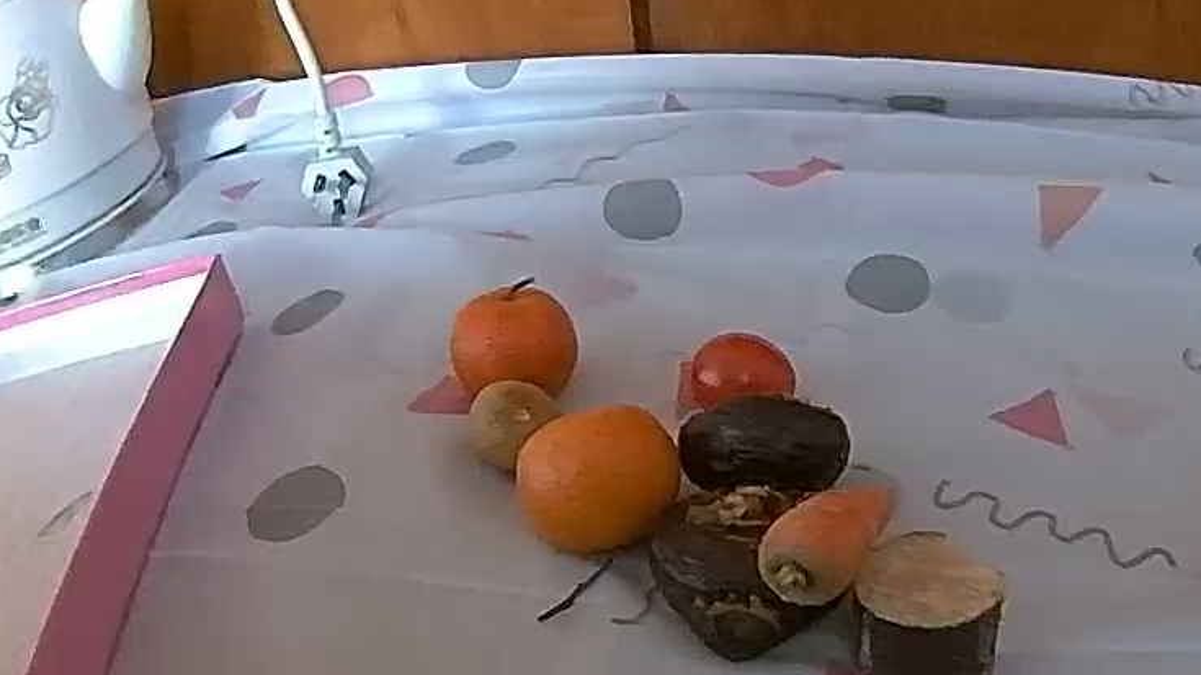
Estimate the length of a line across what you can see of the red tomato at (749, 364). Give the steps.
Physical span ≈ 3.1 cm
Opposite edges: (681, 376), (788, 358)
Span in pixels = sqrt((788 - 681)^2 + (376 - 358)^2) = 109 px
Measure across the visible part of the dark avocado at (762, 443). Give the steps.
Physical span ≈ 4.3 cm
Opposite edges: (677, 442), (851, 446)
Span in pixels = sqrt((851 - 677)^2 + (446 - 442)^2) = 174 px
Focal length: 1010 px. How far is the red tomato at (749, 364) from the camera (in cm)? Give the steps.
Depth = focal length * physical span / span in pixels = 1010 * 3.1 / 109 = 28.7 cm
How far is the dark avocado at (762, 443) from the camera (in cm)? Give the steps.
Depth = focal length * physical span / span in pixels = 1010 * 4.3 / 174 = 25.0 cm
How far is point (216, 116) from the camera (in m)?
0.496
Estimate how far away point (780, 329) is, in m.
0.331
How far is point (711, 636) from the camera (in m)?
0.221
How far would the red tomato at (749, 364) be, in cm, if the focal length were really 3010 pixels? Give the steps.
Depth = focal length * physical span / span in pixels = 3010 * 3.1 / 109 = 85.6 cm
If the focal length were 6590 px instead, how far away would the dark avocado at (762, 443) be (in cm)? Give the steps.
Depth = focal length * physical span / span in pixels = 6590 * 4.3 / 174 = 162.9 cm
